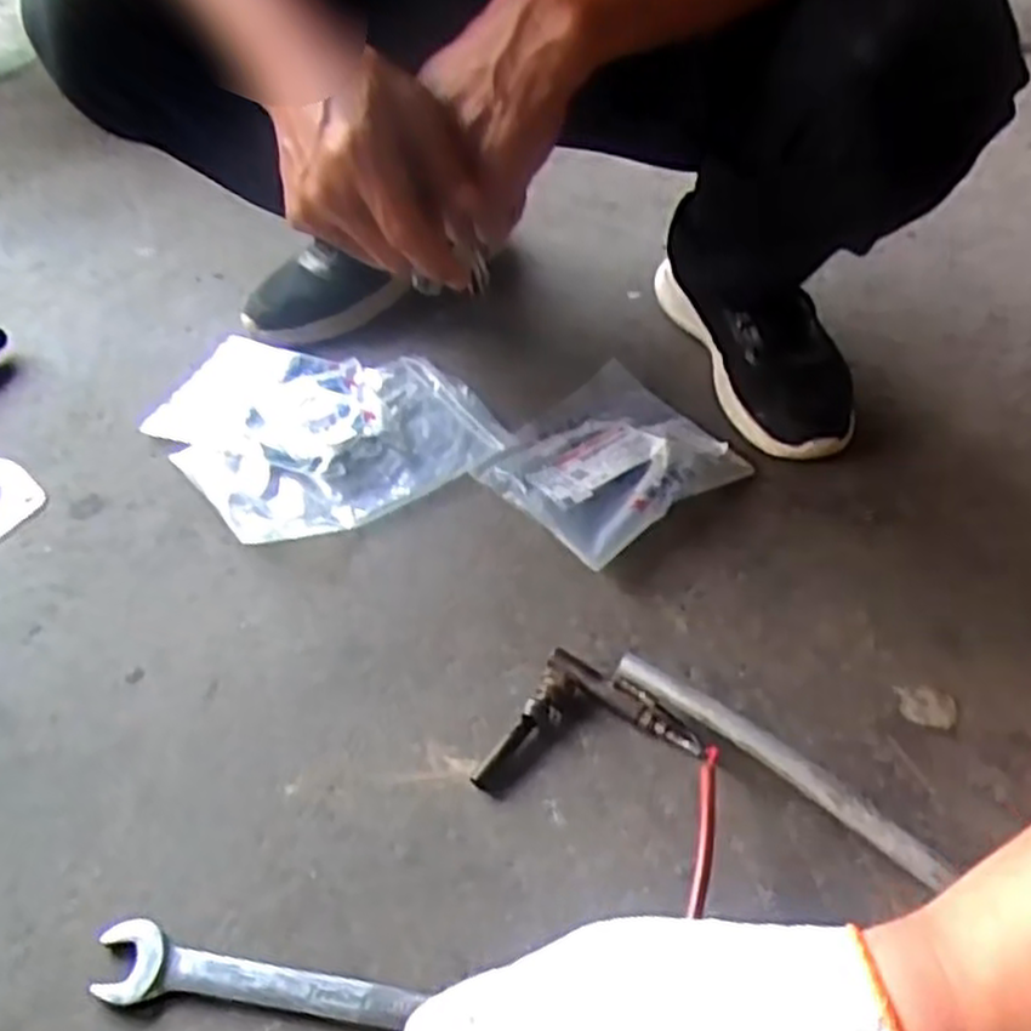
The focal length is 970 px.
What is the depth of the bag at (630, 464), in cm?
76.4
